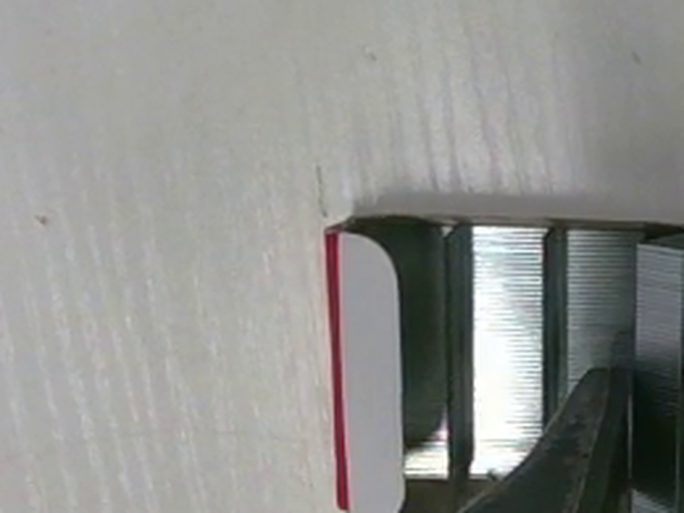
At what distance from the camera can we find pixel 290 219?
0.527ft

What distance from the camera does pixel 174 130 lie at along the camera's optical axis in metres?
0.163

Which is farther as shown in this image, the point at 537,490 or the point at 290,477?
the point at 290,477

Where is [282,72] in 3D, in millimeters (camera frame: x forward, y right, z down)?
(157, -7, -24)

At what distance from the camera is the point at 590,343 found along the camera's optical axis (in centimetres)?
15.1

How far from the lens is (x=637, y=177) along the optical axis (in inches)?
5.72

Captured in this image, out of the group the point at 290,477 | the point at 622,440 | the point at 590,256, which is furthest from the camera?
the point at 290,477

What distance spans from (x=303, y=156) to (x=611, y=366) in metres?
0.050

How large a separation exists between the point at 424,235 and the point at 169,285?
3.7 cm

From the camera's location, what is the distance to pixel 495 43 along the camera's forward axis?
14.8 centimetres

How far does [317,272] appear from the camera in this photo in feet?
0.529

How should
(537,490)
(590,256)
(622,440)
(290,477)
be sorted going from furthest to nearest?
(290,477), (590,256), (622,440), (537,490)

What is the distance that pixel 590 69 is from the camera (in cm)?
14.4

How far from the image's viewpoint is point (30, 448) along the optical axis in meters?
0.179

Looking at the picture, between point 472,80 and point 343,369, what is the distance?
0.139 feet

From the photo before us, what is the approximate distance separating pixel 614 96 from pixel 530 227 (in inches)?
0.81

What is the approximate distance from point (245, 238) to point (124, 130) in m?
0.021

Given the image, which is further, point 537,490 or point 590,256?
point 590,256

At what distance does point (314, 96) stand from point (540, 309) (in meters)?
0.041

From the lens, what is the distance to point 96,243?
0.170 meters

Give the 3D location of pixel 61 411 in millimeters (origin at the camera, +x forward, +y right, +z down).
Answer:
(176, -37, 22)

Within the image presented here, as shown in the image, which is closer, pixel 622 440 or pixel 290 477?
pixel 622 440

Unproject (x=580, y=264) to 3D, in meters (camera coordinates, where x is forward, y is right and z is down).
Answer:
(0.149, 0.031, 0.001)
